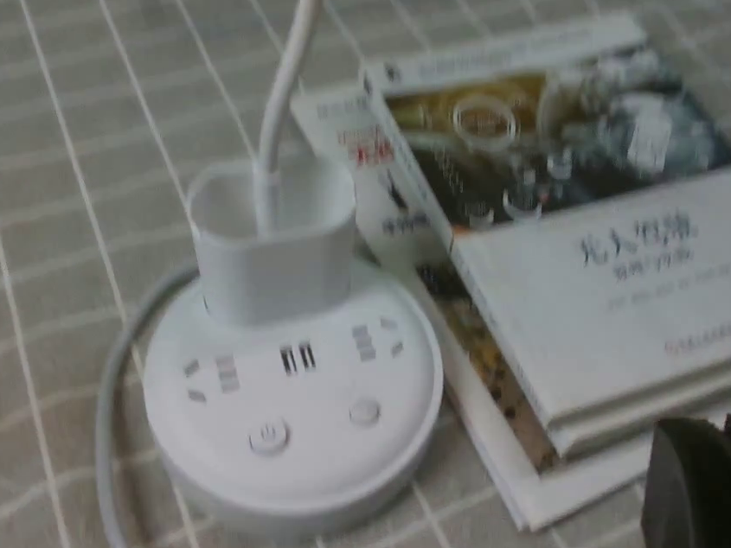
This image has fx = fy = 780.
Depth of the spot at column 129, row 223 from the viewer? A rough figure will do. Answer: 43 cm
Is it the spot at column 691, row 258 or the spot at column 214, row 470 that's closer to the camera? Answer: the spot at column 214, row 470
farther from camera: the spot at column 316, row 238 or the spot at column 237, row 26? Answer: the spot at column 237, row 26
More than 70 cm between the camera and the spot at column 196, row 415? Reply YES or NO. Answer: NO
